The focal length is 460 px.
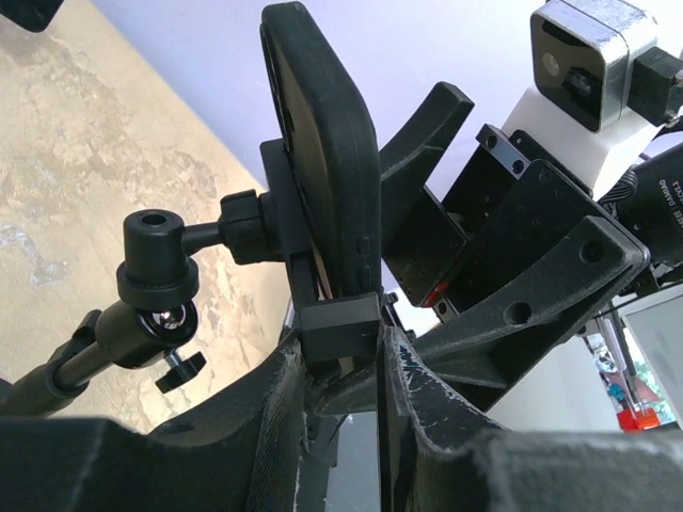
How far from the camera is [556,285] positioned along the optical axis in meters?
0.15

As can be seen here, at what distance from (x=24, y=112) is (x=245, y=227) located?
1.290 ft

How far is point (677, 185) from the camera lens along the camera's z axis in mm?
197

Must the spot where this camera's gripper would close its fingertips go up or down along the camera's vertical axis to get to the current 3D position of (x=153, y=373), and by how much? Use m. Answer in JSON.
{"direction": "down", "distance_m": 0.079}

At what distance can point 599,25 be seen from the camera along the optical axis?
15.1 centimetres

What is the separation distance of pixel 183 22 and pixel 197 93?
0.10 metres

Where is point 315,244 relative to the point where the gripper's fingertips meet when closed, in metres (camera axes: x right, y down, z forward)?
(-0.011, -0.030, 0.004)

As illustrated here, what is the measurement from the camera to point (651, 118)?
0.523ft

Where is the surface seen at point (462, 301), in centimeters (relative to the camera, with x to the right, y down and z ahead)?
(6.0, 2.3, 22.4)

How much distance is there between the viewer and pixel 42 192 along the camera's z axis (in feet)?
1.36

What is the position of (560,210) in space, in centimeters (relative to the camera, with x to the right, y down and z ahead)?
(8.6, -1.8, 17.5)

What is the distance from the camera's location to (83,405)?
360 millimetres

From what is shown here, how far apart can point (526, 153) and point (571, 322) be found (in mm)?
81

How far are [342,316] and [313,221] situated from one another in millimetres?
34

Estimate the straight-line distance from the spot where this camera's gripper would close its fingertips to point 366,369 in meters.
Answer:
0.02

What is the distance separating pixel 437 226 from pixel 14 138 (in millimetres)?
393

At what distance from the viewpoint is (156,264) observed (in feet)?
0.54

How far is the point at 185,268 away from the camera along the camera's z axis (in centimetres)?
17.2

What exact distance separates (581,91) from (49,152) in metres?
0.45

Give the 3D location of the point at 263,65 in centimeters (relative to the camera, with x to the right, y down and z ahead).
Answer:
(-11.2, -27.3, 66.9)

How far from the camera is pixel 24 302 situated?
0.36m

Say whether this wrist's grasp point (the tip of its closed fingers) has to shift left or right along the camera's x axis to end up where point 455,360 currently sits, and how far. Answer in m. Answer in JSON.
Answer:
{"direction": "right", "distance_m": 0.043}

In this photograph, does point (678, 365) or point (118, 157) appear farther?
point (678, 365)

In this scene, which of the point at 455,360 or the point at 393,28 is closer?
the point at 455,360

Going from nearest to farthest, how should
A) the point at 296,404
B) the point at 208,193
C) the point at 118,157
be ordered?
the point at 296,404 → the point at 118,157 → the point at 208,193

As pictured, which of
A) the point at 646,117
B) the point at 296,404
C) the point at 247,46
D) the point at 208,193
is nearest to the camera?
the point at 296,404
